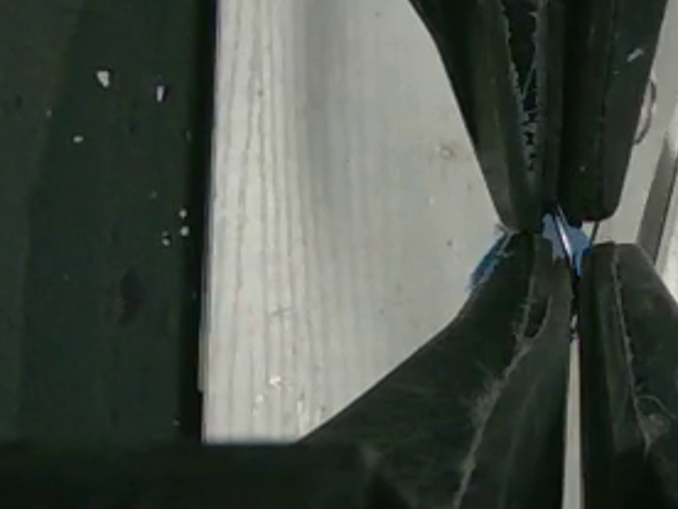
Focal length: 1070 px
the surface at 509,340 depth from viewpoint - 0.106 m.
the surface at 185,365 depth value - 0.279 m.
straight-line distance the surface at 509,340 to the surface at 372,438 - 0.026 m.
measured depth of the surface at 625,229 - 0.268 m.
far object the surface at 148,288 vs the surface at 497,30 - The surface at 148,288.
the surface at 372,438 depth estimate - 0.084 m.
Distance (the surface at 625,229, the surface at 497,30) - 0.161 m.
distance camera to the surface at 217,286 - 0.280 m.
